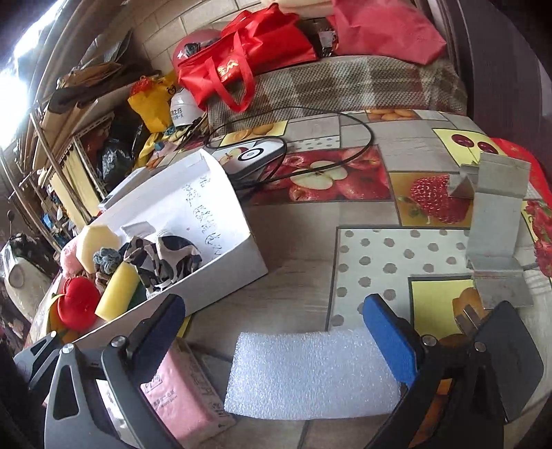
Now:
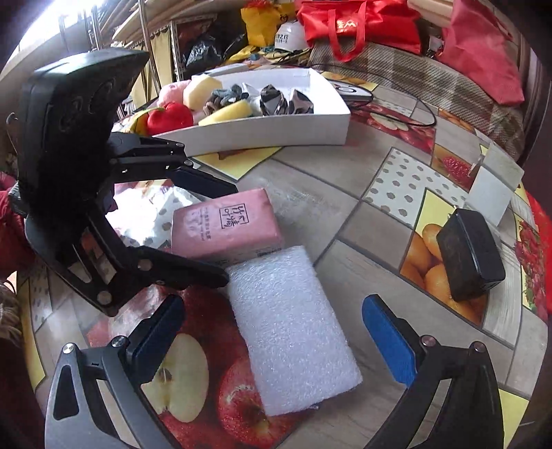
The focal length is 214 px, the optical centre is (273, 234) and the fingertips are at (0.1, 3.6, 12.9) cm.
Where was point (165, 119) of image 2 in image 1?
[68, 309]
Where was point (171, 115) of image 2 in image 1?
[71, 302]
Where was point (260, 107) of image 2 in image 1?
[140, 275]
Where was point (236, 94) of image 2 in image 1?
[116, 255]
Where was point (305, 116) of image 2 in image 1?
[187, 280]
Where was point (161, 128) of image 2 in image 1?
[70, 322]
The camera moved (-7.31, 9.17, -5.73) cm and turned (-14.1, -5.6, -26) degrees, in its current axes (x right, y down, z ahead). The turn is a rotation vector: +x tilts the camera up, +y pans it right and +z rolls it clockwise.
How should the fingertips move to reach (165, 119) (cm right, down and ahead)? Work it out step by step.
In image 1: (68, 309)
Lens distortion: too large to triangulate
Depth by eye ≈ 21.8 cm
Right of the camera ≈ -13.9 cm
Down from the camera ≈ -14.7 cm
From the fingertips = (right, down, depth) - fingertips = (-13.9, -14.7, 21.8) - (0.1, 3.6, 12.9) = (-14.0, -18.3, 8.9) cm
Is that point where the fingertips would close? no
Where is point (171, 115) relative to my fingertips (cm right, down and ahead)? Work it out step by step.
In image 1: (71, 302)
Lens distortion: too large to triangulate
Depth by eye ≈ 22.1 cm
Right of the camera ≈ -13.2 cm
Down from the camera ≈ -15.2 cm
From the fingertips = (right, down, depth) - fingertips = (-13.2, -15.2, 22.1) - (0.1, 3.6, 12.9) = (-13.3, -18.8, 9.2) cm
Is that point where the fingertips would close? no
